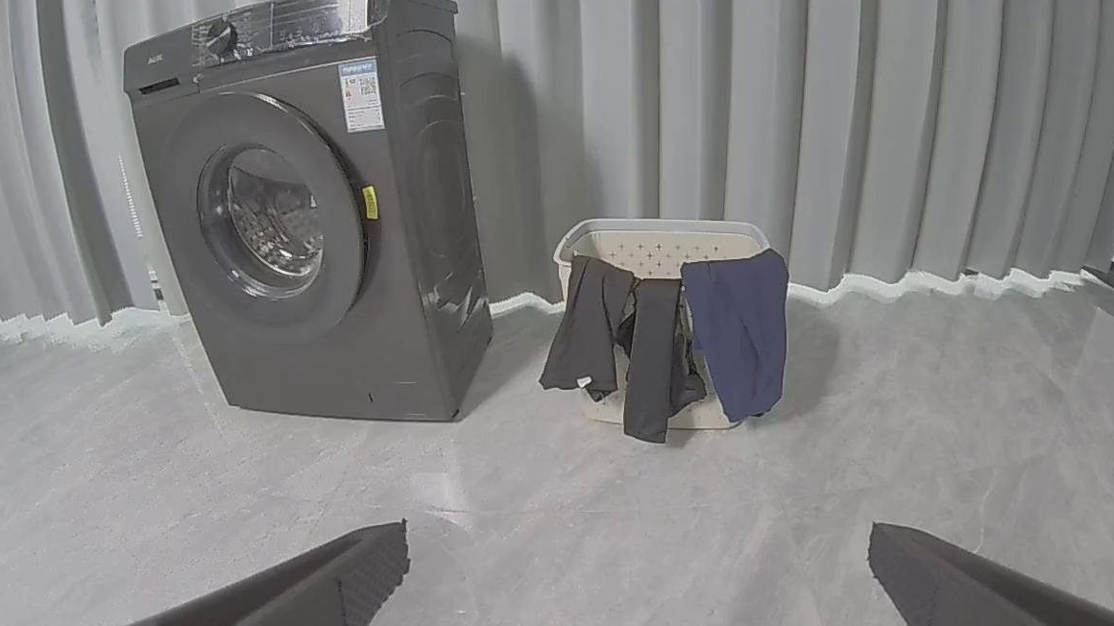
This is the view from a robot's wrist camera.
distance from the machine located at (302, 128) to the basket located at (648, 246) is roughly 0.686 m
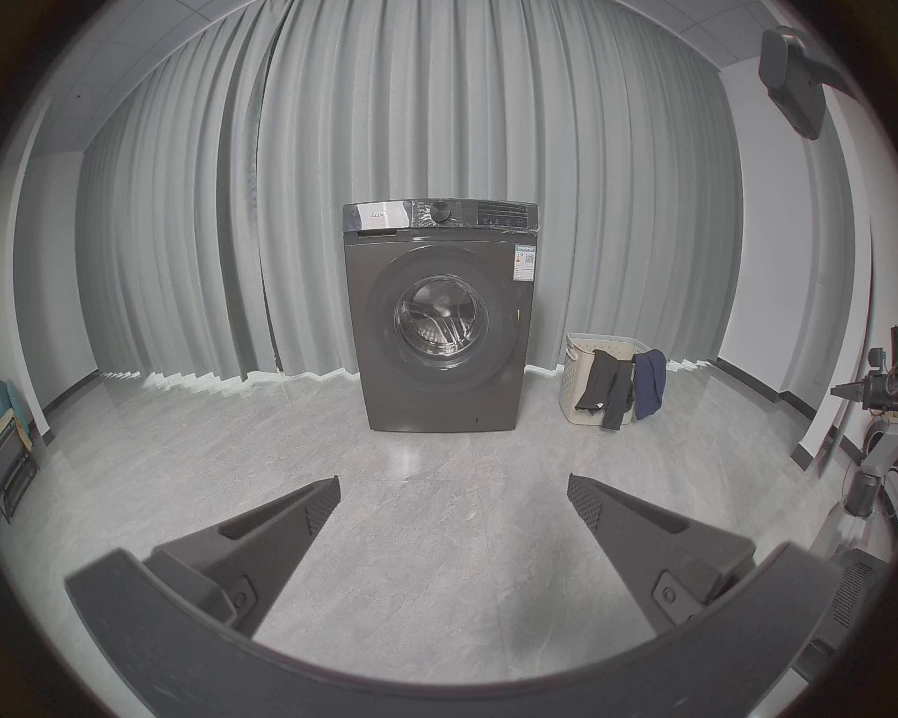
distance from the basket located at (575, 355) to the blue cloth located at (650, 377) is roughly 0.323 m
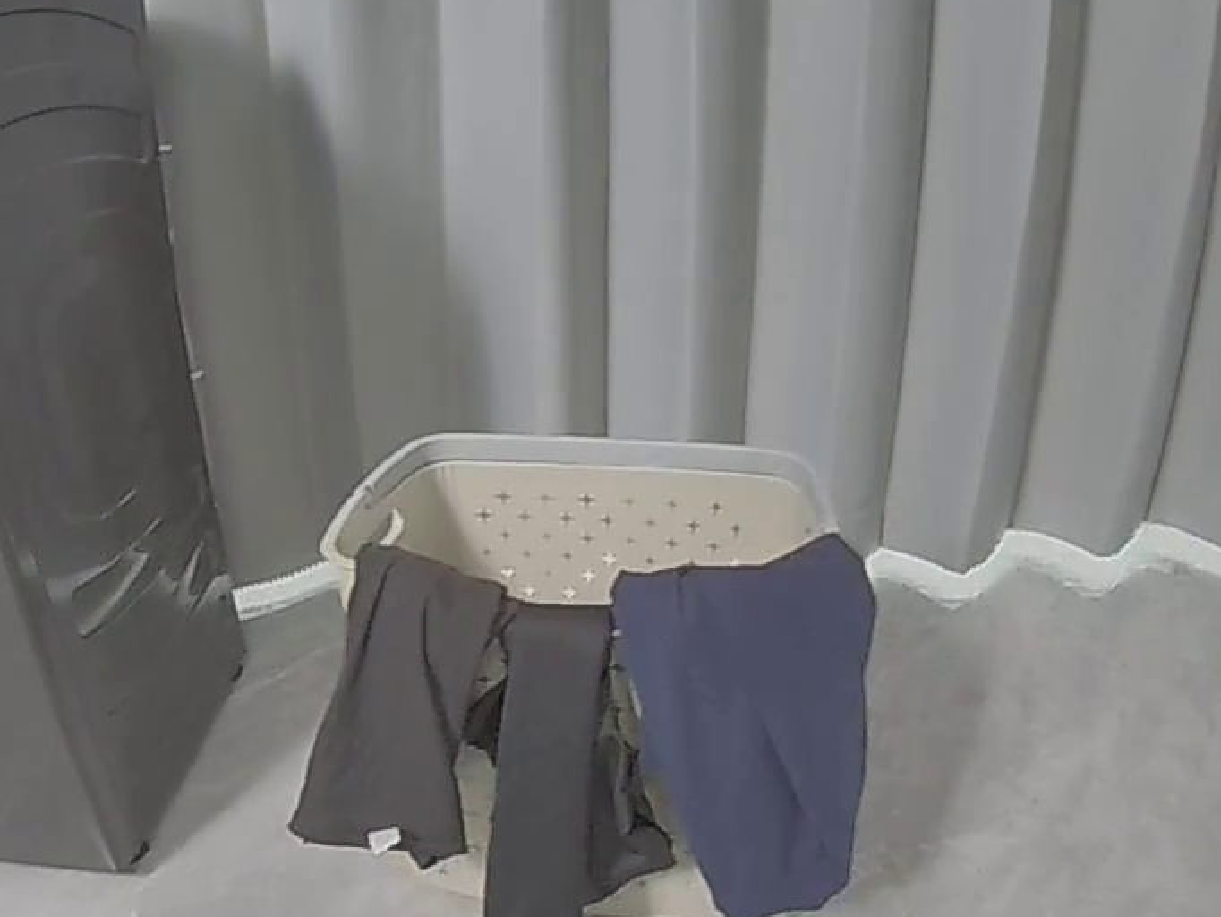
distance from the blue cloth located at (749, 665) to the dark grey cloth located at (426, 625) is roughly 0.214 m
